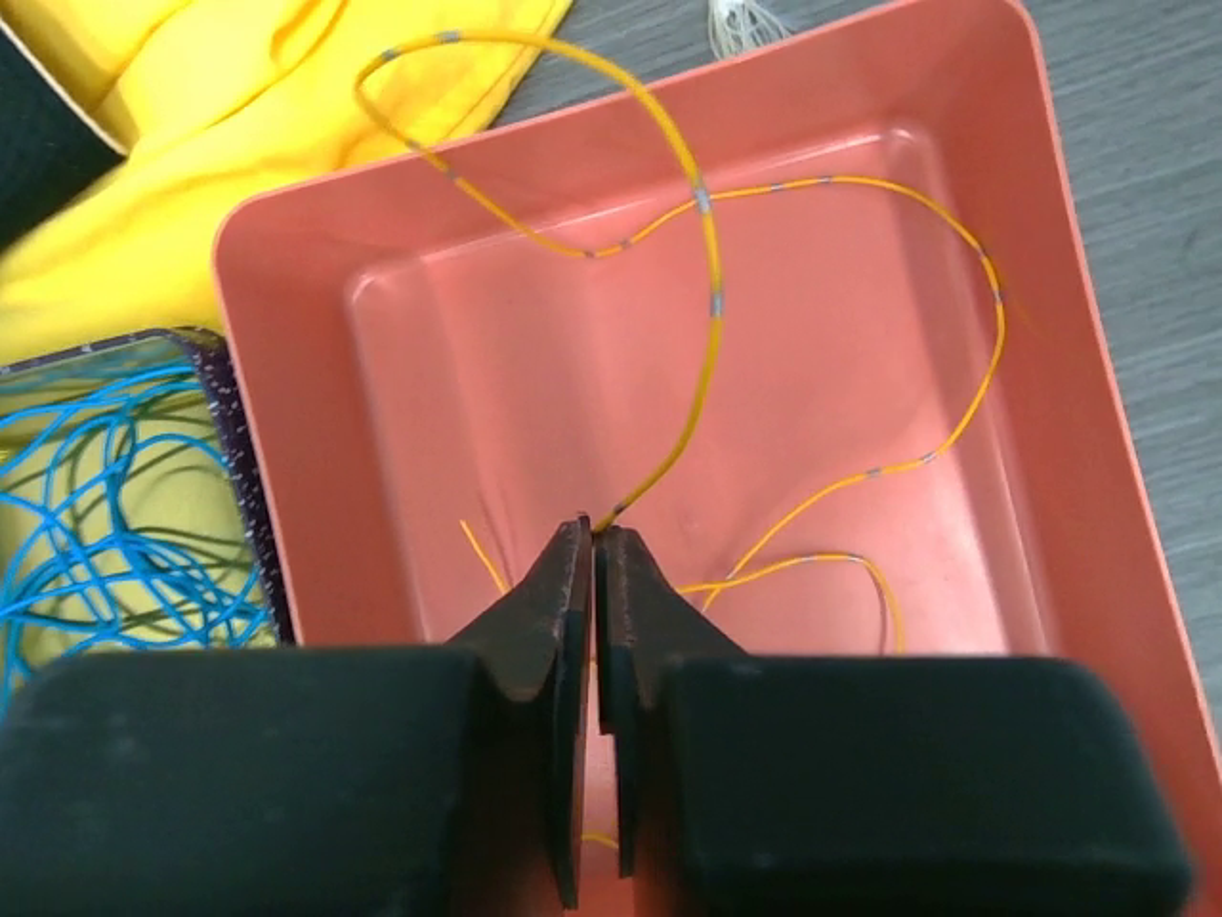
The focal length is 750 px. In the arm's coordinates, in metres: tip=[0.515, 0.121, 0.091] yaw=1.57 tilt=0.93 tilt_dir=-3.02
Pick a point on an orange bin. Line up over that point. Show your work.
Orange bin: at (443, 371)
Spot straight below the gripper: (643, 532)
Offset right in the image ≈ -0.060 m
Offset up in the image ≈ 0.048 m
Image right, in the arm's axes = (cos(yaw), sin(yaw)) = (cos(1.57), sin(1.57)) = (0.001, 1.000)
Image up, in the arm's axes = (-sin(yaw), cos(yaw)) = (-1.000, 0.001)
Move = offset right · image right + offset up · image up = -0.060 · (0.001, 1.000) + 0.048 · (-1.000, 0.001) = (-0.048, -0.060) m
Goal = tip + move = (0.515, 0.121) + (-0.048, -0.060) = (0.467, 0.061) m
Length of the move = √((-0.048)² + (-0.060)²) = 0.077 m
Lined up to begin with (within 0.02 m)? 0.077 ≥ 0.02, so no
